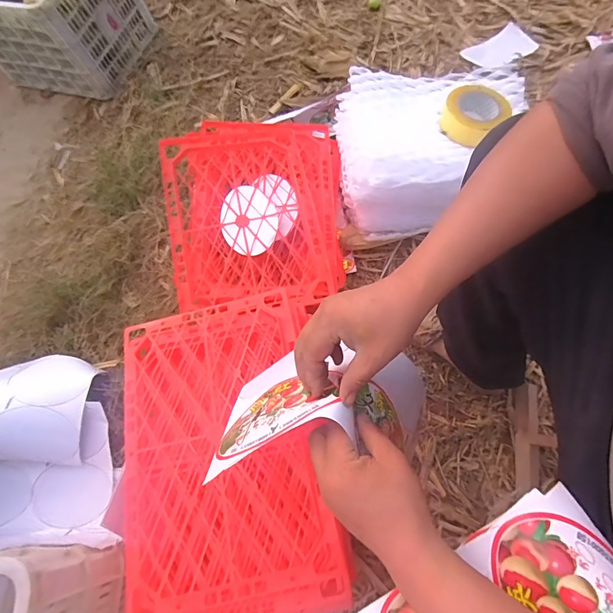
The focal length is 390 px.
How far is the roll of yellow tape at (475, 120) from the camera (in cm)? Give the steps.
Edges: (445, 135), (495, 90)
Real span ≈ 13.3 cm
Span in the image = sqrt((495 - 445)^2 + (135 - 90)^2) = 67 px
Distance from the camera = focal length * real span / span in the image = 390 * 13.3 / 67 = 77.4 cm
